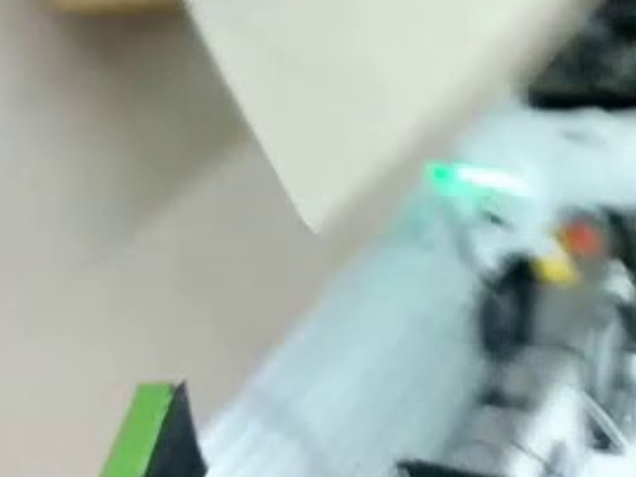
Verify: pixel (634, 429) has smaller depth from the camera than pixel (307, 253). (Y/N)
Answer: N
Verify: pixel (386, 307) has smaller depth from the camera than pixel (57, 249). (Y/N)
Answer: N
Verify: pixel (300, 181) has smaller depth from the camera than pixel (569, 314). (Y/N)
Answer: Y
Give me the depth of pixel (211, 363). Use m. Tell me briefly.
Answer: Relative to the camera, pixel (211, 363) sits at a depth of 0.530 m.
Tell me the distance between pixel (569, 314) and pixel (634, 429). Use m. Tell me briefly.
Answer: Going straight from pixel (569, 314) to pixel (634, 429) covers 0.371 m.
Checking: how far is pixel (211, 363) from pixel (57, 249)? Use m. Tell me briefly.
Answer: A straight line from pixel (211, 363) to pixel (57, 249) would be 0.141 m long.
